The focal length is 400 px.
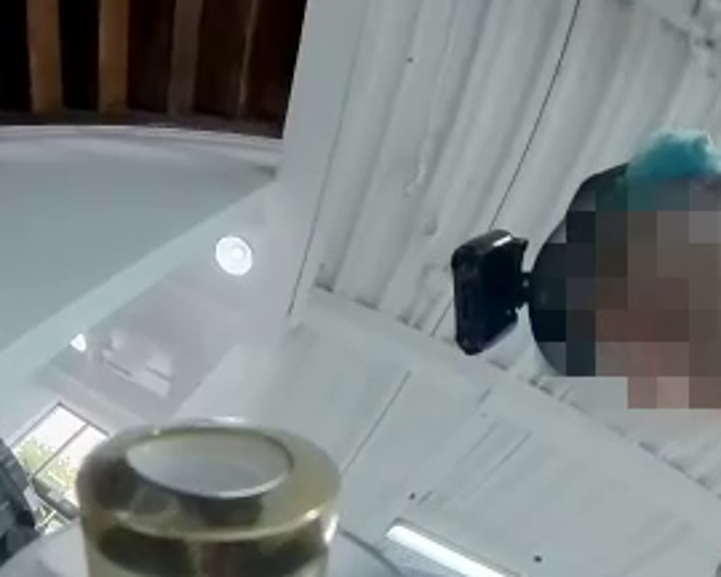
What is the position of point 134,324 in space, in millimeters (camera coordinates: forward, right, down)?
(5540, -3398, 460)

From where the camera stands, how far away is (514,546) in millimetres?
2632

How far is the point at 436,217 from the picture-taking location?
187.6cm

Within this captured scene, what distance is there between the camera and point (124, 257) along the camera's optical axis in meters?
0.861

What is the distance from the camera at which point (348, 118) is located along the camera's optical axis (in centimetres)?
153.9

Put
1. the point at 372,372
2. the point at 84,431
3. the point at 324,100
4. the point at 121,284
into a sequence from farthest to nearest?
1. the point at 84,431
2. the point at 372,372
3. the point at 324,100
4. the point at 121,284

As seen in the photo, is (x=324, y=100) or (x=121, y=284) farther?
(x=324, y=100)

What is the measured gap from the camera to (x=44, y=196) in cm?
102.7

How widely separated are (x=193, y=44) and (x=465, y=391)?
6.223 feet

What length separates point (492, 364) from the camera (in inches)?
83.18

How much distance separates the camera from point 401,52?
5.284ft

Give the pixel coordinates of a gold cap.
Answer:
(204, 551)

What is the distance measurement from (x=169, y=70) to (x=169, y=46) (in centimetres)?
9.2

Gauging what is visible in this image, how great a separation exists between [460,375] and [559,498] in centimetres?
120.7

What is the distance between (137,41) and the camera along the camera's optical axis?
136.9cm

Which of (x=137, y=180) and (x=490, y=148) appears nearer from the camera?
(x=137, y=180)

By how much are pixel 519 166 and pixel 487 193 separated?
0.541 feet

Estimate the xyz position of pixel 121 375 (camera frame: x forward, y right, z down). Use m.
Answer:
(6.093, -4.102, 1.436)
